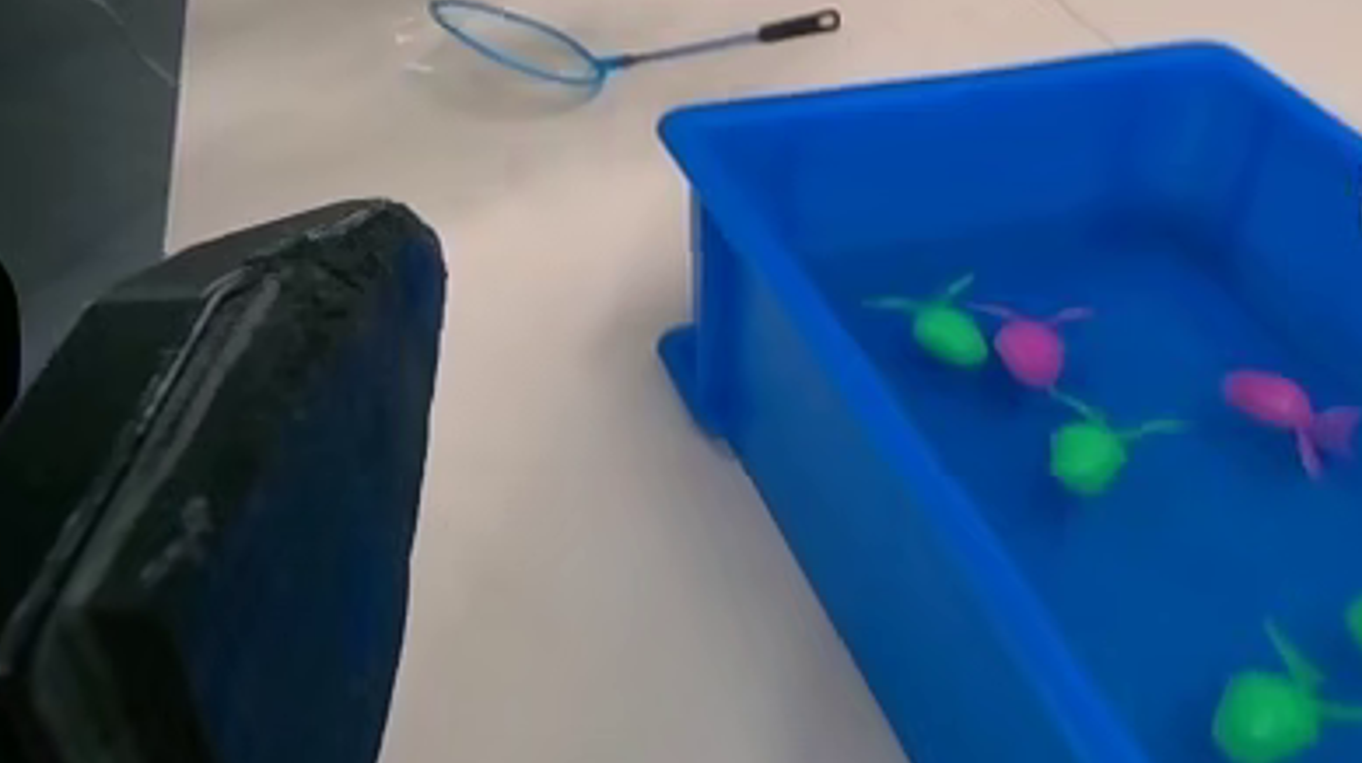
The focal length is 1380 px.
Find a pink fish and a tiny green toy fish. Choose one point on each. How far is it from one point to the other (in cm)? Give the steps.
Pink fish: pixel (1265, 397), depth: about 37.8 cm
Tiny green toy fish: pixel (1272, 719), depth: about 27.9 cm
Gap across the image: about 5.8 cm
Depth gap = 37.8 - 27.9 = 9.9 cm
Total distance = sqrt(gap across the image^2 + depth gap^2) = sqrt(5.8^2 + 9.9^2) = 11.5 cm
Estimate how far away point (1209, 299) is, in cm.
42.0
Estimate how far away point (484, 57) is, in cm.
55.4
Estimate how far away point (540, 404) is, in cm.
37.9
